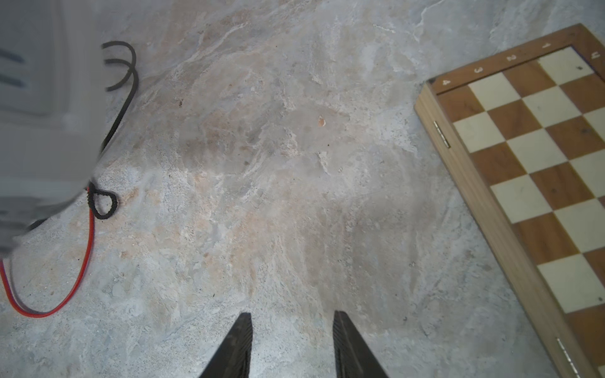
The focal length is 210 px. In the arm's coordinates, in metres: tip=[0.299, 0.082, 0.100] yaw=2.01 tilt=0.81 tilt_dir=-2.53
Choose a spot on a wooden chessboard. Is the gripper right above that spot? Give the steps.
Wooden chessboard: pixel (511, 113)
Where the gripper would land: (309, 304)
Gap right in the image ≈ 0.158 m
Gap up in the image ≈ 0.125 m
Image right, in the arm's axes = (cos(yaw), sin(yaw)) = (cos(2.01), sin(2.01)) = (-0.425, 0.905)
Image up, in the arm's axes = (-sin(yaw), cos(yaw)) = (-0.905, -0.425)
Move = gap right · image right + gap up · image up = 0.158 · (-0.425, 0.905) + 0.125 · (-0.905, -0.425) = (-0.180, 0.090) m
Target = tip + move = (0.299, 0.082) + (-0.180, 0.090) = (0.119, 0.172) m
Distance to move = √((-0.180)² + 0.090²) = 0.201 m
Lined up (within 0.02 m)? 0.201 ≥ 0.02, so no
